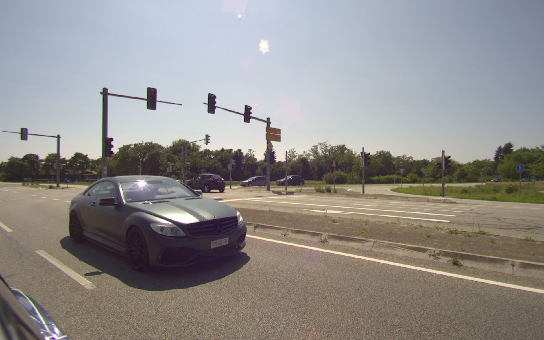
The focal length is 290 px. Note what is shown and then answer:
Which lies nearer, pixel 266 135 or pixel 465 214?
pixel 465 214

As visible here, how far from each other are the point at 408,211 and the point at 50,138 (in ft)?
130

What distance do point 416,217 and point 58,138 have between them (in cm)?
4006

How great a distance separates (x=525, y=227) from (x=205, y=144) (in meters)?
34.8

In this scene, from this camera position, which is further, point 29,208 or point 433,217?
point 29,208

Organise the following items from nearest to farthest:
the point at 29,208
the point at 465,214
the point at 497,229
the point at 497,229 < the point at 465,214 < the point at 29,208

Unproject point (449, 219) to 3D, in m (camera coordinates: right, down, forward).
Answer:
(5.11, 1.38, 8.40)

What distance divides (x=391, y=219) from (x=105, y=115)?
16.4 m

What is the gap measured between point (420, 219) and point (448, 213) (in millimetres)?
1981

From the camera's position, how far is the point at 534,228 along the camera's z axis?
6.80 m

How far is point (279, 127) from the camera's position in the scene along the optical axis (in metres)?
26.6

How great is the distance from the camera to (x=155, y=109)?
18.9m

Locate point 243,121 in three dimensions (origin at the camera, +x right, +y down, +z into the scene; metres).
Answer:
(-2.35, -3.81, 23.45)

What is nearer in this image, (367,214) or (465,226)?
(465,226)

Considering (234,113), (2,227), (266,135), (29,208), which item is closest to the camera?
(2,227)

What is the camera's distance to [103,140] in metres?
16.8

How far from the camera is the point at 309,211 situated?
1042 cm

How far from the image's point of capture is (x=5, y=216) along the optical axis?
10.2 meters

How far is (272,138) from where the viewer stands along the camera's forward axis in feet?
85.7

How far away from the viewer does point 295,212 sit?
10.2 metres

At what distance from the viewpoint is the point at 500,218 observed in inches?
336

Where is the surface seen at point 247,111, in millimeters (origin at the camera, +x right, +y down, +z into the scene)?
(-1949, -4608, 23415)

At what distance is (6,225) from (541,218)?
1538 cm
